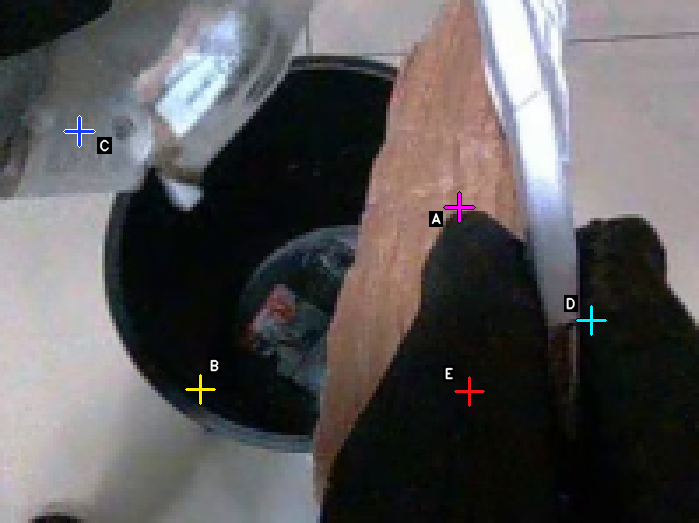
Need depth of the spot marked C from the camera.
Approx. 11.1 in
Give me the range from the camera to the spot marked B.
Approx. 23.3 in
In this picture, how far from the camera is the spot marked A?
Approx. 4.6 in
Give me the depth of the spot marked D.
Approx. 2.9 in
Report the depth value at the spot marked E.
Approx. 2.5 in
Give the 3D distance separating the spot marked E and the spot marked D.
Approx. 0.7 in
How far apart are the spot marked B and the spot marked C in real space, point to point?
Approx. 13.1 in
